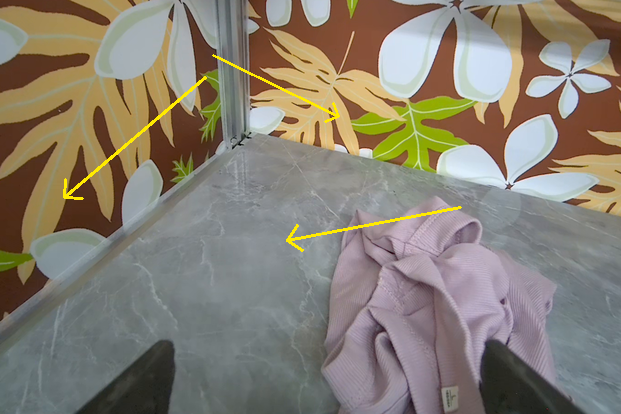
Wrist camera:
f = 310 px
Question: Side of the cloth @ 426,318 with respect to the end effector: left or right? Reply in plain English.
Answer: Relative to the gripper, the cloth @ 426,318 is on the right.

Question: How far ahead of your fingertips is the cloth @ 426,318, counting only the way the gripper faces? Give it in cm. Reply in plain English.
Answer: The axial distance from the jaws to the cloth @ 426,318 is 9 cm.

